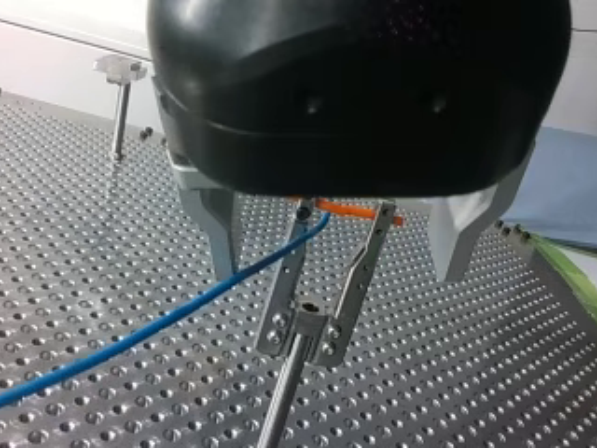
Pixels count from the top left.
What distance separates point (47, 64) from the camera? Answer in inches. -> 48.6 inches
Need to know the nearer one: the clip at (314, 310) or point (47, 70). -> The clip at (314, 310)
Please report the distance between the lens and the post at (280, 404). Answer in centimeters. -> 20.5 centimeters
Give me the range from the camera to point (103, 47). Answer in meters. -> 1.238 meters
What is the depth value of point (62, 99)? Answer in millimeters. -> 1257 millimeters
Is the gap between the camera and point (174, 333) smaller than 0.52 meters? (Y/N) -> Y
